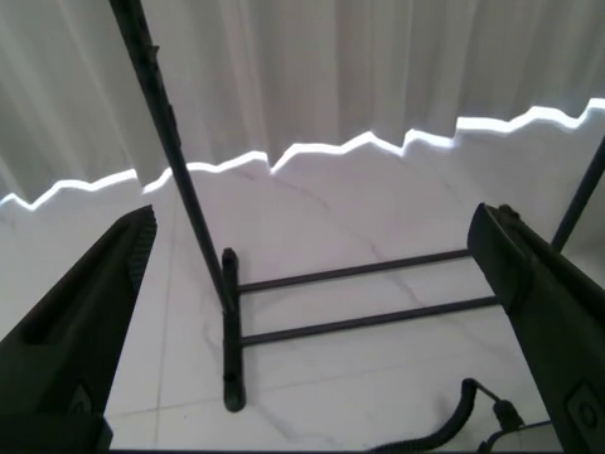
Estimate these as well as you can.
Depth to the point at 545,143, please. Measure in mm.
Roughly 1332 millimetres
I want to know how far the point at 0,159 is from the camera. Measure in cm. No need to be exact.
Roughly 117 centimetres
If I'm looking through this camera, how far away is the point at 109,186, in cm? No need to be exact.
Roughly 132 centimetres
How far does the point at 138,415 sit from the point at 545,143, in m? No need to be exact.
Roughly 1.39 metres
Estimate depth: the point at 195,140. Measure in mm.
Roughly 1288 millimetres
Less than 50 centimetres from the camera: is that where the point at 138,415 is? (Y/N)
N
